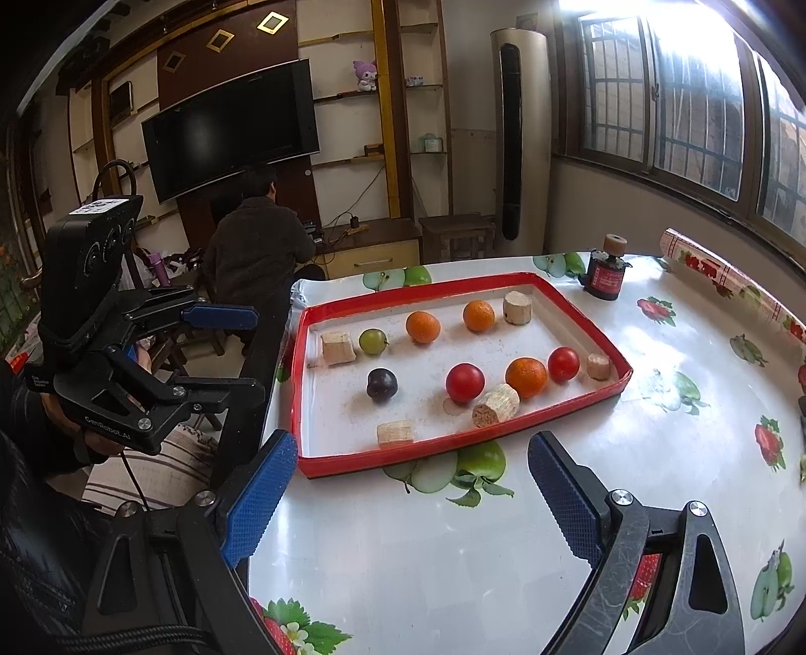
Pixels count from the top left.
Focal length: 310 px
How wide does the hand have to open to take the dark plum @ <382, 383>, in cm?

About 2.8 centimeters across.

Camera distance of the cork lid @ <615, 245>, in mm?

It's 338 millimeters away.

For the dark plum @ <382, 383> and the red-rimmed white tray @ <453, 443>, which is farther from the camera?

The farther one is the dark plum.

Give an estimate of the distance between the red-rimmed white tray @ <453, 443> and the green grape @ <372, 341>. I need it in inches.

5.4 inches

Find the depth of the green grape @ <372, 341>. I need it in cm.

Roughly 30.5 centimeters from the viewpoint.

